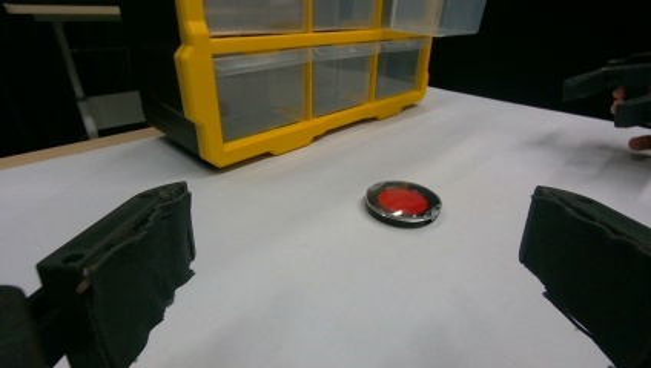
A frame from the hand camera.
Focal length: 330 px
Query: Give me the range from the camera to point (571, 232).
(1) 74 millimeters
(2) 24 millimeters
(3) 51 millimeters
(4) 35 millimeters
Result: 1
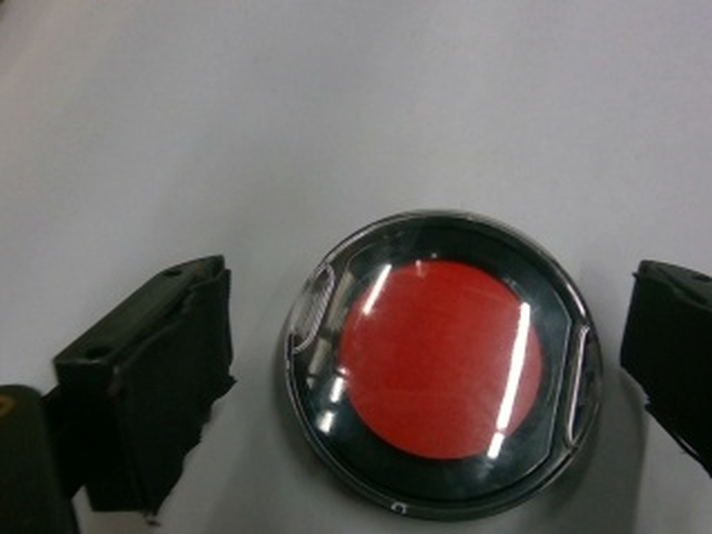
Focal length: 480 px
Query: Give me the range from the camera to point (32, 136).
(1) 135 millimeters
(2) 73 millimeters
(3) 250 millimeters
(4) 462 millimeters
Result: 1
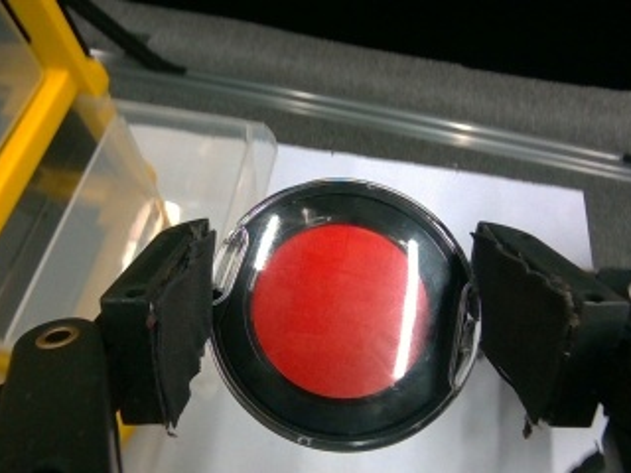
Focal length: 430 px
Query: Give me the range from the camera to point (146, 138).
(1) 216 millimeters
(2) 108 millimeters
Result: 1
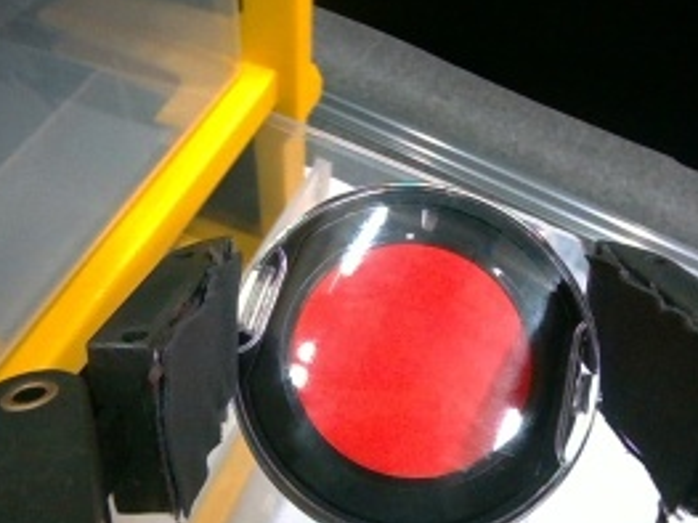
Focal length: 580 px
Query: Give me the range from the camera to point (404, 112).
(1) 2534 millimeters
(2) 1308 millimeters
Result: 2
